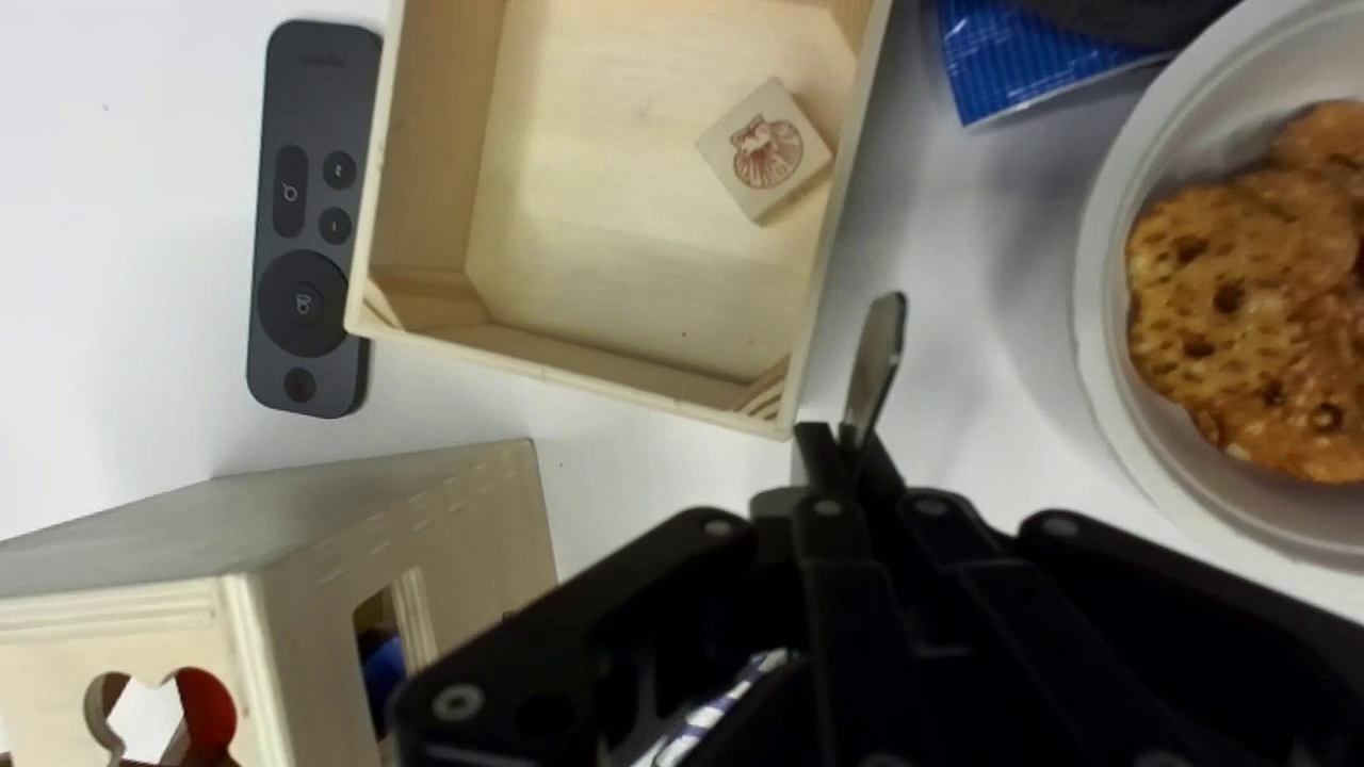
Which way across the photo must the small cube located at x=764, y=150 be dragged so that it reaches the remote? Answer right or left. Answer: left
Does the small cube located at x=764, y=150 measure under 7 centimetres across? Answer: yes
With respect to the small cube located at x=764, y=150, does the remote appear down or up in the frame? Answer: down
